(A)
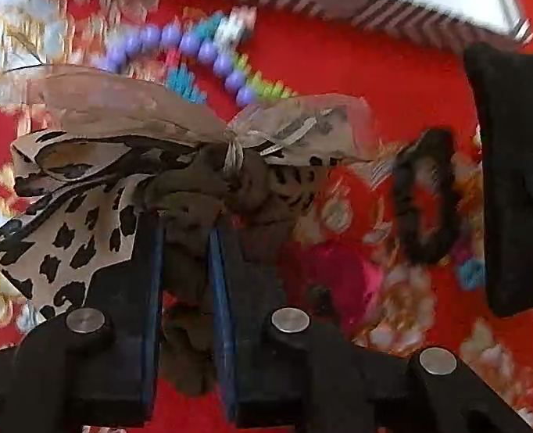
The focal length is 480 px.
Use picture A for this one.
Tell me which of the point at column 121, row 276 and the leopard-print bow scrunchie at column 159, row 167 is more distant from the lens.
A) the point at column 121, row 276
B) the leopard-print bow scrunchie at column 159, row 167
B
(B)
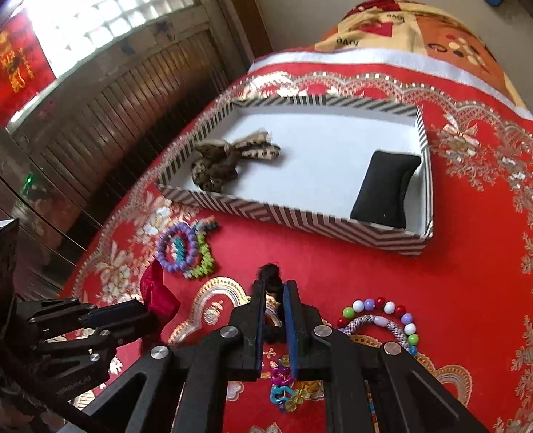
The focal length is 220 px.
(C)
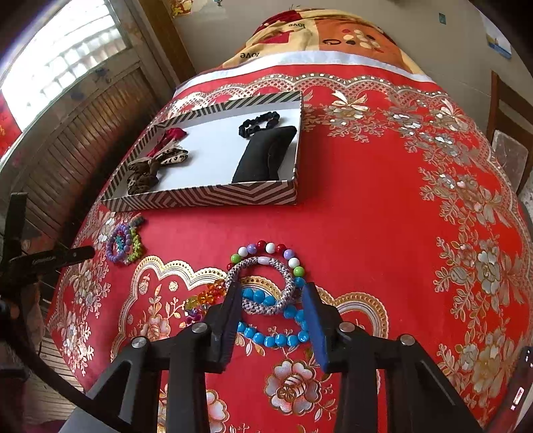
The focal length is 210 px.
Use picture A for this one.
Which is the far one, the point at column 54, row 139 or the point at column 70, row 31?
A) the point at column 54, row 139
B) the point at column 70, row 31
B
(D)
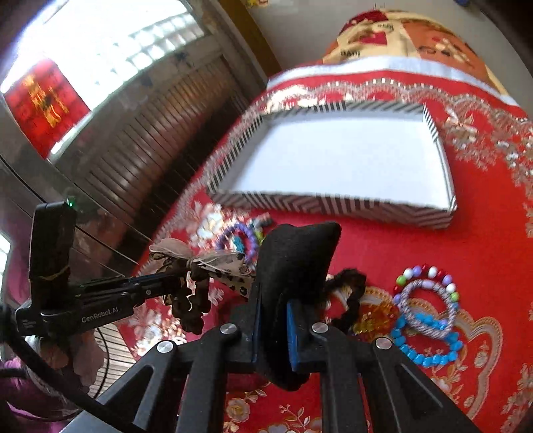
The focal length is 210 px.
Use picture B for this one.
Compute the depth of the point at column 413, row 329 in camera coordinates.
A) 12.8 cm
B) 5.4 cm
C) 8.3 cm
A
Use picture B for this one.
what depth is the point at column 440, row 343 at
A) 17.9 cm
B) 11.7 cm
B
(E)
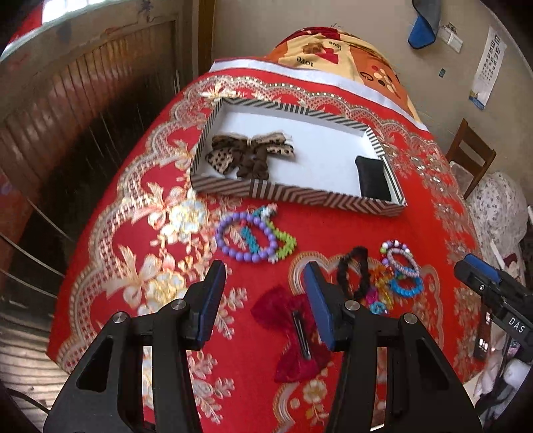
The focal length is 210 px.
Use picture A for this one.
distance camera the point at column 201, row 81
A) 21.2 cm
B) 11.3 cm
A
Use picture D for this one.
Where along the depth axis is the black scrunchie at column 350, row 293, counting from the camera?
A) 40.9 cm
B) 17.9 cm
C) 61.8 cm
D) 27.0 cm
B
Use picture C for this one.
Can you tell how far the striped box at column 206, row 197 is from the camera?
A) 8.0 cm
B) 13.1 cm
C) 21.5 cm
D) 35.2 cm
C
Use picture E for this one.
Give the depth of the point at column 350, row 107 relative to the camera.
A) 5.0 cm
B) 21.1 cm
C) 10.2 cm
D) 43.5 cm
D
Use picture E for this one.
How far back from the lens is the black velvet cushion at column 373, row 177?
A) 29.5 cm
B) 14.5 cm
A
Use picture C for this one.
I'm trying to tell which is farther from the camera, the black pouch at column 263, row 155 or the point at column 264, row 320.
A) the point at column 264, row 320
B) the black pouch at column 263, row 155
B
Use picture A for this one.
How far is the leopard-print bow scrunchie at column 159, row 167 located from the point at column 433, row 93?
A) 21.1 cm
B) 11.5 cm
A
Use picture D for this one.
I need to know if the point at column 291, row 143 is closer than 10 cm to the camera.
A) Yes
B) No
B
